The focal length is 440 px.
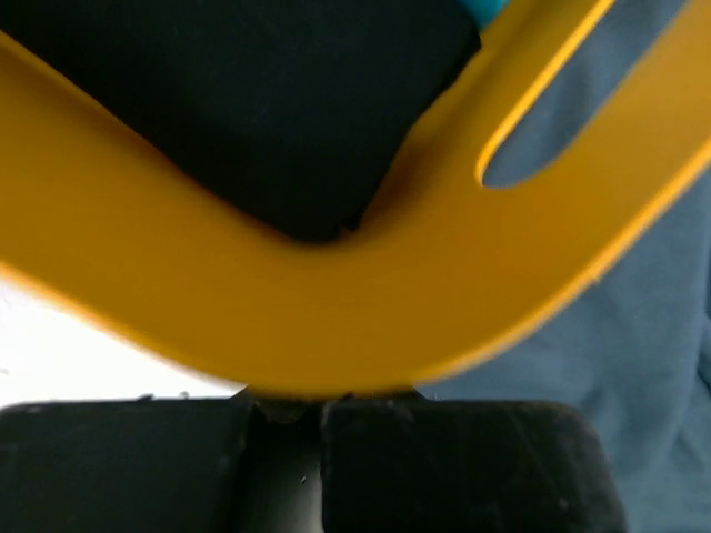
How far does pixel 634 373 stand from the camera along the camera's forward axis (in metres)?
0.216

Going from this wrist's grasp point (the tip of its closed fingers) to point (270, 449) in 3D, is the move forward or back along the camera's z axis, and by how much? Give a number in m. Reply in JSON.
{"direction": "back", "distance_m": 0.104}

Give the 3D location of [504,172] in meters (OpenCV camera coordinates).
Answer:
(0.061, -0.042, 0.182)

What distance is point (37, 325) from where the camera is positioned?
0.575ft

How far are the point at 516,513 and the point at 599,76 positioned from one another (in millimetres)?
198

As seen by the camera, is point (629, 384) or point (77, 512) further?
point (629, 384)

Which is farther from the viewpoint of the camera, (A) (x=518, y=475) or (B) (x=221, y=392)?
(B) (x=221, y=392)

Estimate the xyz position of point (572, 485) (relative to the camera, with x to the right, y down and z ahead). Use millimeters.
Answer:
(15, 15, 30)

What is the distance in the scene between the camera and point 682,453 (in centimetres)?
23.2

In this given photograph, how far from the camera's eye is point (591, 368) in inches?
8.37

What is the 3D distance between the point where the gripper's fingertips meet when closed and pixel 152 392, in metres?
0.099

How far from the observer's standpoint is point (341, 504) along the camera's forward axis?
0.098ft

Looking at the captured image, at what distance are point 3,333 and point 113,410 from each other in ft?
0.618

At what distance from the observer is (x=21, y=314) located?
0.173m

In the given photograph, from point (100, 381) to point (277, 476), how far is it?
0.169 m

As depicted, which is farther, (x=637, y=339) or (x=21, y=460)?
(x=637, y=339)

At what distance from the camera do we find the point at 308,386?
8.3 cm

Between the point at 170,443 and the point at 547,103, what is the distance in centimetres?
19.1

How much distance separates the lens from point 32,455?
0.031m

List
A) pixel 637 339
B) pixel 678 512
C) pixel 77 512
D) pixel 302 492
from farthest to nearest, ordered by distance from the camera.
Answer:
pixel 678 512
pixel 637 339
pixel 302 492
pixel 77 512

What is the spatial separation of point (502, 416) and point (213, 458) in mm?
22

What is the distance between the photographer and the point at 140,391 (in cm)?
18.7

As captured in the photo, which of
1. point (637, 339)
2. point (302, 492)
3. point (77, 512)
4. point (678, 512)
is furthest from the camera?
point (678, 512)

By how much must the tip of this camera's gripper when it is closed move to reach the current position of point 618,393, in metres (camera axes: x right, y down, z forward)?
(0.137, 0.045, 0.068)

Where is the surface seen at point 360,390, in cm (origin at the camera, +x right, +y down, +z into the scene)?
(0.0, 2.2, 8.2)

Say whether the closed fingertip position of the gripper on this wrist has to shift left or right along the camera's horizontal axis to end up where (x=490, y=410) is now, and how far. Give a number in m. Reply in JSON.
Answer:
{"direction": "right", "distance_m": 0.016}

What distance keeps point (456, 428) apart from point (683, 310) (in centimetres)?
23.4
